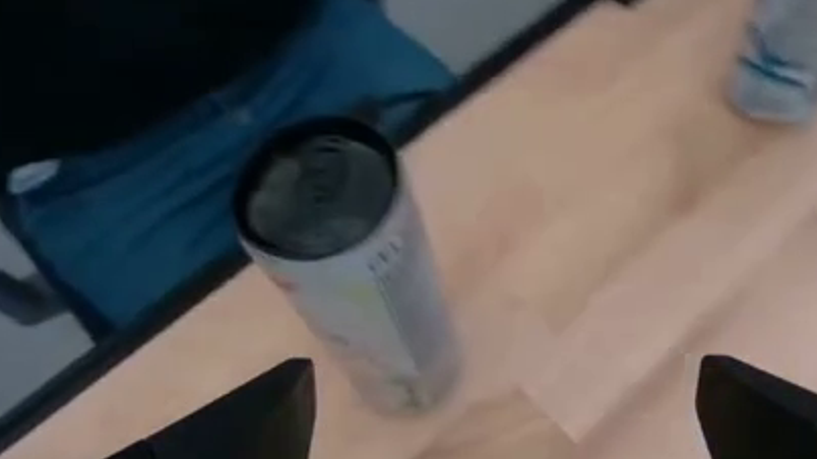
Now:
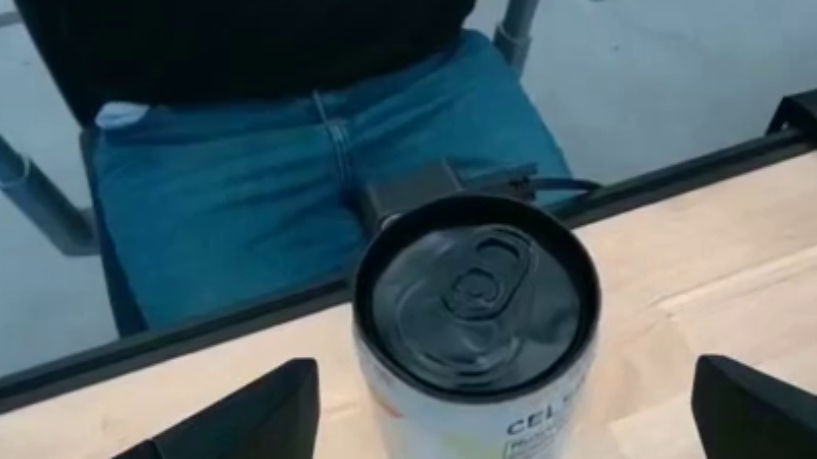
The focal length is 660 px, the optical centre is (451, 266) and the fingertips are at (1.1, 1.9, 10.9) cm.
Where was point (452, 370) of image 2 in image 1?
[323, 241]
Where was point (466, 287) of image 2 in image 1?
[310, 184]
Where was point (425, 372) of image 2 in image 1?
[302, 249]
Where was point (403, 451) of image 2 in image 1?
[315, 319]
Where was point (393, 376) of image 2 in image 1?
[279, 259]
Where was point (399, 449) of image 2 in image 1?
[312, 319]
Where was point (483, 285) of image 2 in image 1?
[321, 178]
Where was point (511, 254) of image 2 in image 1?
[332, 152]
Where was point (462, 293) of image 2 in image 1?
[309, 189]
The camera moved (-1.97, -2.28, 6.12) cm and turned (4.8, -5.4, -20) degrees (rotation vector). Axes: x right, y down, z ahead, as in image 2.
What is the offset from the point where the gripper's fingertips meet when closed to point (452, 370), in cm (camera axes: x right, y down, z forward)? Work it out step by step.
In image 1: (323, 241)
Lens distortion: small
Corrected for the turn = (323, 241) rotated by (-4.8, 5.4, 20) degrees = (392, 264)
Shift in y = 264 − 370 = -106 px
Pixels from centre = 264 − 266 = -2 px
Depth = (focal length × move down − pixels from centre × move ahead) / shift = (660 × (-2.28) − (-2) × 6.12) / (-106) = (-1504.8 − (-12.24)) / (-106) = -1492.56 / (-106) = 14.1 cm
Right of the camera = (x − centre x) × depth / focal length = (452 − 451) × 14.1 / 660 = 0.0 cm
Down from the camera = (y − centre y) × depth / focal length = (370 − 266) × 14.1 / 660 = 2.2 cm
From the fingertips = (right, down, depth) − fingertips = (0.0, 2.2, 14.1) − (1.1, 1.9, 10.9) = (-1.1, 0.3, 3.2) cm
If I closed now, would that point be between the fingertips? no
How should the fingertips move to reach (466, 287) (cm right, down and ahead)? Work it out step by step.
In image 1: (310, 184)
Lens distortion: small
Corrected for the turn = (310, 184) rotated by (-4.8, 5.4, 20) degrees = (400, 208)
Shift in y = 208 − 287 = -79 px
Pixels from centre = 208 − 266 = -58 px
Depth = (focal length × move down − pixels from centre × move ahead) / shift = (660 × (-2.28) − (-58) × 6.12) / (-79) = (-1504.8 − (-354.96)) / (-79) = -1149.84 / (-79) = 14.6 cm
Right of the camera = (x − centre x) × depth / focal length = (466 − 451) × 14.6 / 660 = 0.3 cm
Down from the camera = (y − centre y) × depth / focal length = (287 − 266) × 14.6 / 660 = 0.5 cm
From the fingertips = (right, down, depth) − fingertips = (0.3, 0.5, 14.6) − (1.1, 1.9, 10.9) = (-0.8, -1.4, 3.7) cm
If I closed now, would that point be between the fingertips? no
